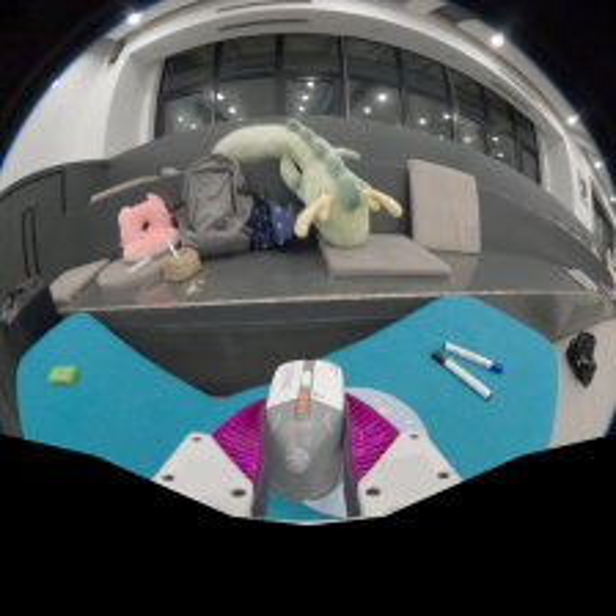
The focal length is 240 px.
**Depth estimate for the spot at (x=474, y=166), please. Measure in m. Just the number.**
1.387

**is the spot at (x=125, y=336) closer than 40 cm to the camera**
no

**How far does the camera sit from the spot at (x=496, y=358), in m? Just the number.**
0.377

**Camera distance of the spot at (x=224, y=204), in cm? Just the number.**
87.1

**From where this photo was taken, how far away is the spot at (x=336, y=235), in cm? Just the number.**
84.3

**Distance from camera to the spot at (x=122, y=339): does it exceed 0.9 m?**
no

